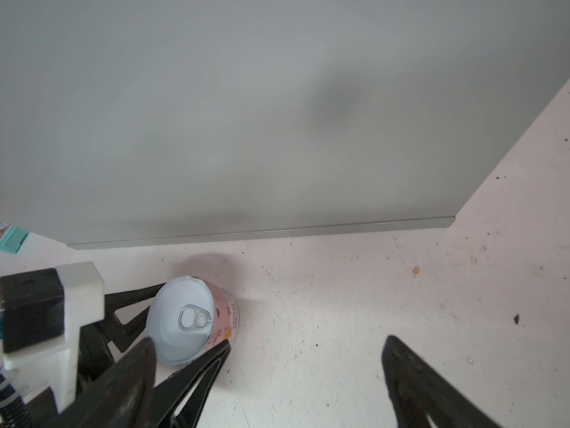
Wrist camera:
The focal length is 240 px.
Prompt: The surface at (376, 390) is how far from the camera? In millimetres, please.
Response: Around 220 millimetres.

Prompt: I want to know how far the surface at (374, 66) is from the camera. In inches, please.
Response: Around 4 inches.

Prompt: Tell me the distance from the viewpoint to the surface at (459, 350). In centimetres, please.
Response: Around 22 centimetres.

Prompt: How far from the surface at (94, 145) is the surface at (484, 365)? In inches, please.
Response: Around 14 inches.

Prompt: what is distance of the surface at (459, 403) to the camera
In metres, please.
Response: Around 0.07 metres.

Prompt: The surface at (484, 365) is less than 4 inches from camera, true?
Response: No.

